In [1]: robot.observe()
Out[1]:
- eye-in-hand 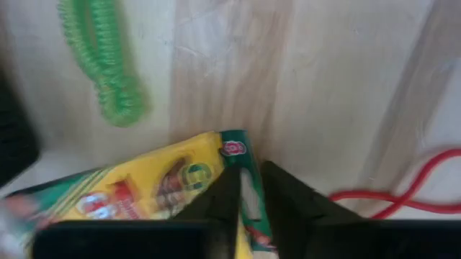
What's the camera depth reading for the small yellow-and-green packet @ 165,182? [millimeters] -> about 103 mm
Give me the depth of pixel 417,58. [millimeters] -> about 78 mm
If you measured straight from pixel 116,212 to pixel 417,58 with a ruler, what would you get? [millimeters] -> about 136 mm
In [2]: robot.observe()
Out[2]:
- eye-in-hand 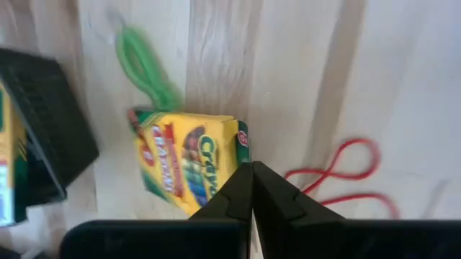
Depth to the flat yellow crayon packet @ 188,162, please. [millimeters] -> about 146 mm
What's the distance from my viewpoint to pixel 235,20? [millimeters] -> about 148 mm
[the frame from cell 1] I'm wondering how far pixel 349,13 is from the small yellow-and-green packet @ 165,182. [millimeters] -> about 97 mm
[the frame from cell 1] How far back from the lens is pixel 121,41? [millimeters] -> about 99 mm
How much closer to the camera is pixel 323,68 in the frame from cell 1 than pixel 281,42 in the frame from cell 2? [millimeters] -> 60 mm
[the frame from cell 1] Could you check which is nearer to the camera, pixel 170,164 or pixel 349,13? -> pixel 349,13
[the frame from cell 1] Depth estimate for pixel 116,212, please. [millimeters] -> about 109 mm
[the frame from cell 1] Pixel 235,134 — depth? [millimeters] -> about 100 mm
